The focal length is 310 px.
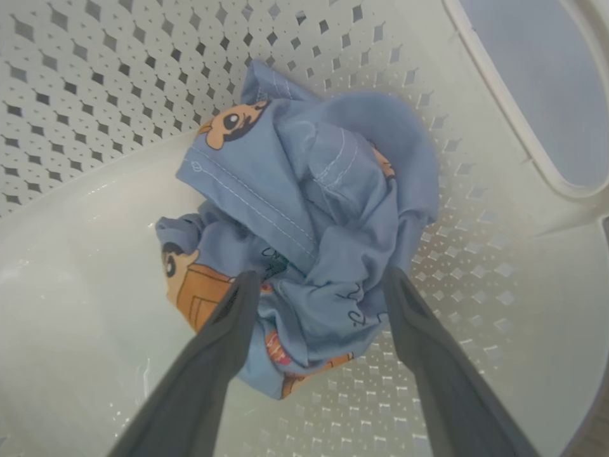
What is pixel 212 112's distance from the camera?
18.0 centimetres

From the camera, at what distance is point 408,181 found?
0.134 metres

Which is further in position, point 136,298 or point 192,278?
point 136,298

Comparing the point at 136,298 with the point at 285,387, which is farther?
the point at 136,298

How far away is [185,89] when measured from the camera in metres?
0.159

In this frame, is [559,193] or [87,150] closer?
[559,193]

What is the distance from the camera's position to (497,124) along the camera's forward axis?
12.5cm

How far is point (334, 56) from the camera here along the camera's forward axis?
14.8 cm

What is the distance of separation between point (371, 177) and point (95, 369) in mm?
192

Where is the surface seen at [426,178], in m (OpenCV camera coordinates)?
(0.054, -0.022, 0.135)

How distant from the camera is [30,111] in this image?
0.128 metres

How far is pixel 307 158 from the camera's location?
0.130 m

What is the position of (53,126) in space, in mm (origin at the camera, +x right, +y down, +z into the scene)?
(-111, -45, 140)

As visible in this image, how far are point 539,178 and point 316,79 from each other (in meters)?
0.115

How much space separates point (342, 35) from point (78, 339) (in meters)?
0.221

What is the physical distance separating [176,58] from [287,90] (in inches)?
2.03

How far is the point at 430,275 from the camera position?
0.180m

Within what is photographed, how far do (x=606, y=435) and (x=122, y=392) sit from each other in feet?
0.759

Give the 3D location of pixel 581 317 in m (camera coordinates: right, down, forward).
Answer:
(0.110, 0.035, 0.113)

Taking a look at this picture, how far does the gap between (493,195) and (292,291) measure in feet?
0.338

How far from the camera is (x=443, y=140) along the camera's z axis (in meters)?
0.145
